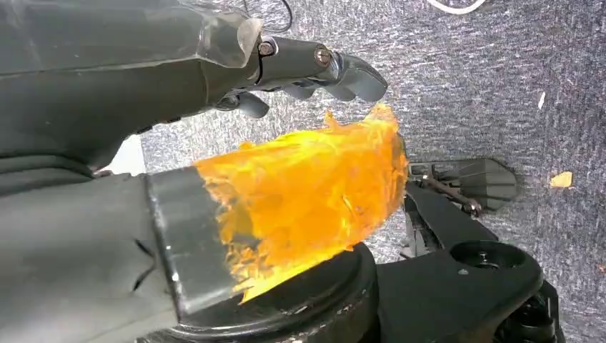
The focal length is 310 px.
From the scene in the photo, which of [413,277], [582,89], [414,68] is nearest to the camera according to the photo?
[413,277]

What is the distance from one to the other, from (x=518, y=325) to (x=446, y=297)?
52mm

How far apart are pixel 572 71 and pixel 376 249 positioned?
42.6 centimetres

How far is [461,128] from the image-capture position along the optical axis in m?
0.501

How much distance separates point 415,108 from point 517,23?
17.9 cm

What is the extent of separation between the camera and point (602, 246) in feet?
1.407

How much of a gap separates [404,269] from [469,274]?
0.036 m

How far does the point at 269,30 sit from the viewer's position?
676 mm

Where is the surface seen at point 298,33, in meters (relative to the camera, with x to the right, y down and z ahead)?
(-0.008, -0.290, 0.639)

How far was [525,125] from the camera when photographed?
1.475 ft

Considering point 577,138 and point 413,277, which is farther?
point 577,138

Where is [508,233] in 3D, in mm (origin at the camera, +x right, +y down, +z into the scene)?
(328, 95, 489)

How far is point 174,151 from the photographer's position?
95.8cm

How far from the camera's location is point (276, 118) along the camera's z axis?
71.2cm

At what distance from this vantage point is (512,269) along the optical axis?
18.1 centimetres

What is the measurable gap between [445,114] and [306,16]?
1.090 ft

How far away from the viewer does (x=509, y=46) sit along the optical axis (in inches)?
17.49

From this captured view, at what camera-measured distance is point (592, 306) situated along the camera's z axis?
1.481ft

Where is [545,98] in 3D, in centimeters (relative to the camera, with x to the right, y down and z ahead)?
(34.2, -10.5, 43.1)

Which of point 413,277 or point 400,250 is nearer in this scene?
point 413,277

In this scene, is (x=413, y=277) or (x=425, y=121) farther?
(x=425, y=121)

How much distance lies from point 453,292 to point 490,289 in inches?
0.78

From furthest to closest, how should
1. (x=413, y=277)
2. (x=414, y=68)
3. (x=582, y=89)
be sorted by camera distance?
(x=414, y=68) → (x=582, y=89) → (x=413, y=277)
